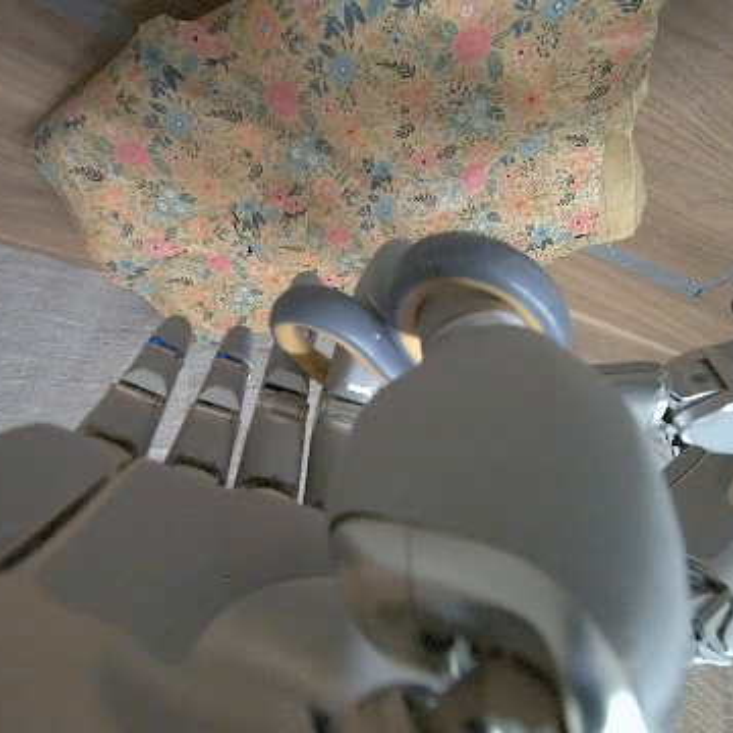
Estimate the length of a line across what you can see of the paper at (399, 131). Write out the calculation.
Physical span ≈ 41.4 cm
Edge pixels: (68, 203), (645, 78)
Span in the image = √((645 - 68)² + (203 - 78)²) = 590 px
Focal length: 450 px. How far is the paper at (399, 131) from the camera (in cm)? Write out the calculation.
Depth = focal length · physical span / span in the image = 450 · 41.4 / 590 = 31.6 cm
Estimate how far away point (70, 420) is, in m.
0.436
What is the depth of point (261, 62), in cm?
27.9
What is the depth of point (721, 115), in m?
0.370
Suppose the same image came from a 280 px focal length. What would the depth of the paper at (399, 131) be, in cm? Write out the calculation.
Depth = focal length · physical span / span in the image = 280 · 41.4 / 590 = 19.6 cm
